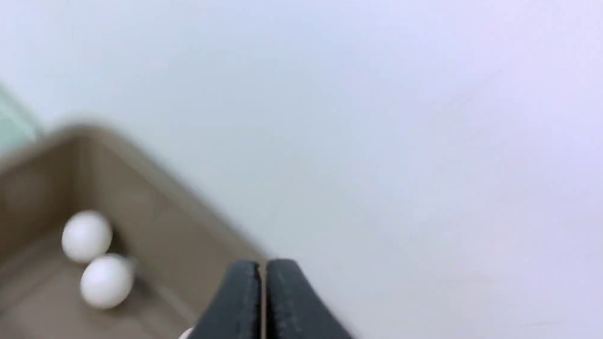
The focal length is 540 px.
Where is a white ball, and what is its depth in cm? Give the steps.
Position in the image: (88, 233)
Edge pixels: (67, 256), (104, 218)
Size in pixels = sqrt((104 - 67)^2 + (256 - 218)^2) = 53 px
Actual size ≈ 3.8 cm
Distance = focal length * actual size / size in pixels = 540 * 3.8 / 53 = 38.7 cm
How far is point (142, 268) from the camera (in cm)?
41.4
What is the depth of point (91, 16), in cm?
35.3
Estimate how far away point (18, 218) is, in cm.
40.3
